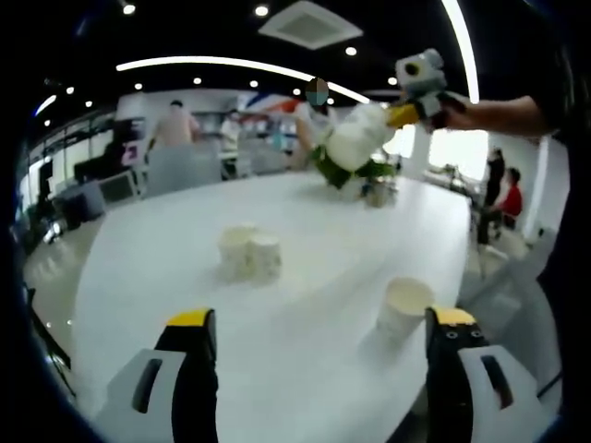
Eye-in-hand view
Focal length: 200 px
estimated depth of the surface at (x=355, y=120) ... 21.2 cm
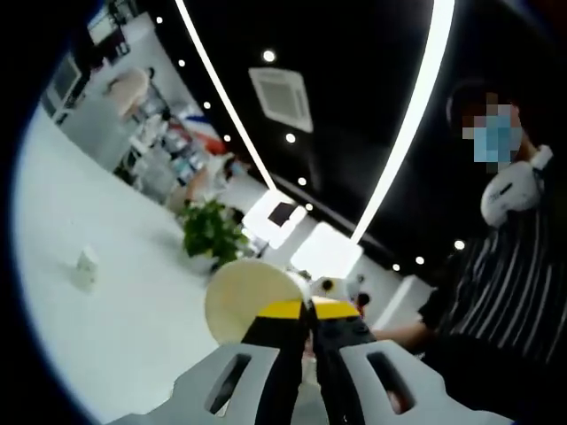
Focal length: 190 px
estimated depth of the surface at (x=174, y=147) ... 382.6 cm
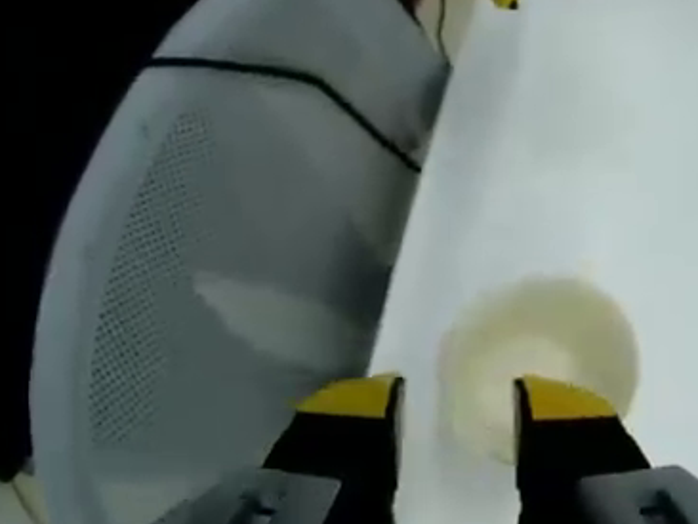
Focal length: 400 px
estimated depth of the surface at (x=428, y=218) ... 26.5 cm
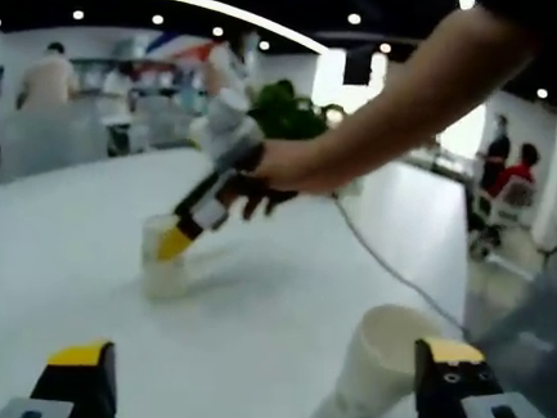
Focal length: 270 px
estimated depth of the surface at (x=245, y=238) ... 49.9 cm
